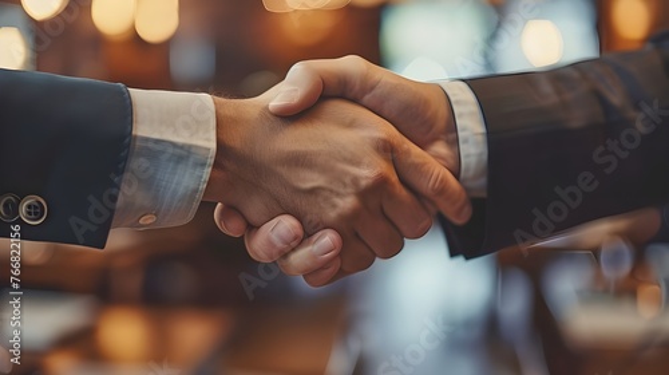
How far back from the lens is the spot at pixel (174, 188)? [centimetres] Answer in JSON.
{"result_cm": 66.9}
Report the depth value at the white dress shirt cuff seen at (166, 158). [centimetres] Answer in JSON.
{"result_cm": 66.1}
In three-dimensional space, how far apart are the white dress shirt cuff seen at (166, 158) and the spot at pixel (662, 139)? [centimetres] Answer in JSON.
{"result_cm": 31.7}
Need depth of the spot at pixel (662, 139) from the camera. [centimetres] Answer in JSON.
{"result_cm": 74.4}
